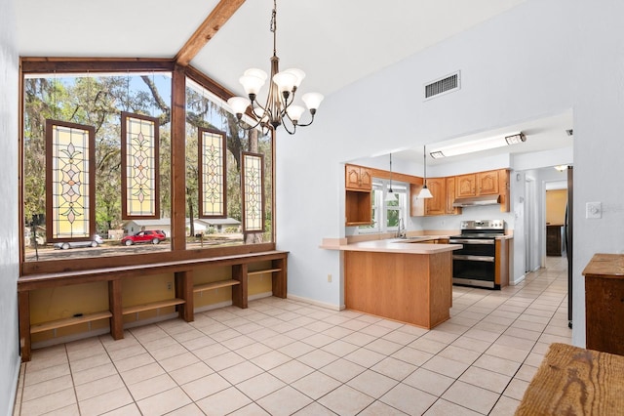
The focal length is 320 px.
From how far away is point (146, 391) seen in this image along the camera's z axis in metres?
2.36

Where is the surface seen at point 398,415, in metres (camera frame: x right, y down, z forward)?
(0.55, 1.33, 2.02)

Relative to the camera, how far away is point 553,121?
4043 millimetres

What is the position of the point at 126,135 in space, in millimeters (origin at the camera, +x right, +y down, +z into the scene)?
(-2215, -866, 3760)

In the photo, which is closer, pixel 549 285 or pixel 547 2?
pixel 547 2

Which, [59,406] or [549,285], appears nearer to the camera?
[59,406]

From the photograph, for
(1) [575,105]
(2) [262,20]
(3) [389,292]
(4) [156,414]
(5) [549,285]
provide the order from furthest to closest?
(5) [549,285] > (3) [389,292] > (2) [262,20] > (1) [575,105] > (4) [156,414]

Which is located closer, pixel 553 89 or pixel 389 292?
pixel 553 89

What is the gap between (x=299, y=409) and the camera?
2.10 metres

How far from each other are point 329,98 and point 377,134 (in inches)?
43.5

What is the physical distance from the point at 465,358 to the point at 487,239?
3336 mm

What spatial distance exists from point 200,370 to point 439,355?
6.92 feet

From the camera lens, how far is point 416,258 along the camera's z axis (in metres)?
3.71

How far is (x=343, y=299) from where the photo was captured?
4422 mm

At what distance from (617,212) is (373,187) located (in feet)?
12.9

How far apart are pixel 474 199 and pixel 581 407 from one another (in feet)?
20.3

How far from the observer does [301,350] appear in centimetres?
306

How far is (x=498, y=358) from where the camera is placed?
2.77 m

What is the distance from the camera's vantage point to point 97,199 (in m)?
3.60

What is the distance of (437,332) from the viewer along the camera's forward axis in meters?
3.46

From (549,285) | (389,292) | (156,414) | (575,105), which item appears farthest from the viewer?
(549,285)

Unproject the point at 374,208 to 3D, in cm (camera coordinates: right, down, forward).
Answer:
(122, 1, 612)

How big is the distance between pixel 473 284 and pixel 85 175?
20.1 feet
